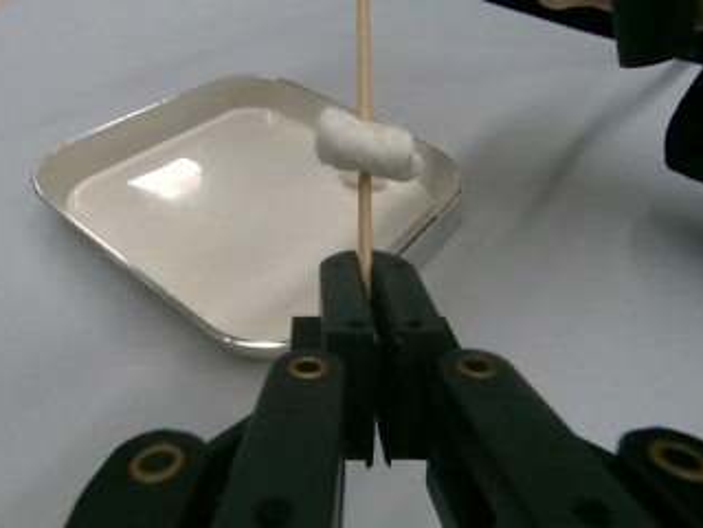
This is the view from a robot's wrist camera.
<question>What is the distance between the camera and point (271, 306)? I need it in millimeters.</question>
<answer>180 millimeters.</answer>
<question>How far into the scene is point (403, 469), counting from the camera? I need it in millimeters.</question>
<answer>144 millimeters.</answer>
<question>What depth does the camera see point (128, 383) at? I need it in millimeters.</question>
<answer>150 millimeters.</answer>
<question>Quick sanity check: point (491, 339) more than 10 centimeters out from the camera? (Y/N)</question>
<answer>Y.</answer>
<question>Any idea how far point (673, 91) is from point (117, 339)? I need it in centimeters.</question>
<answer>42.4 centimeters.</answer>
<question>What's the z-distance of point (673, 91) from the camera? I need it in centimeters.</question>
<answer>38.2 centimeters.</answer>
